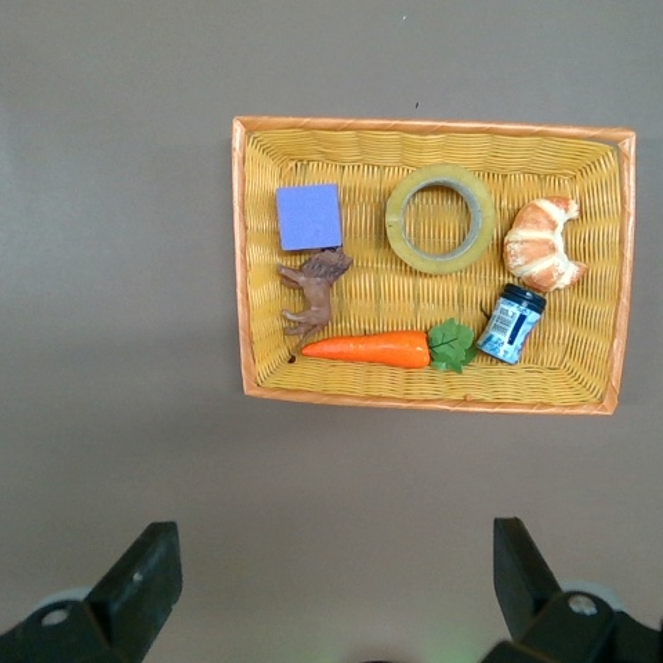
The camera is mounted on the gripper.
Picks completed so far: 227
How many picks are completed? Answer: 227 picks are completed so far.
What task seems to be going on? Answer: A robot seems to be picking items from or placing them into a basket.
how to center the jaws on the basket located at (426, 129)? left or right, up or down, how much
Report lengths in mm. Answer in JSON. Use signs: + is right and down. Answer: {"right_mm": 65, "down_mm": -215}
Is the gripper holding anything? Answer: No, the gripper is empty.
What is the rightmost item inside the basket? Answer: A croissant
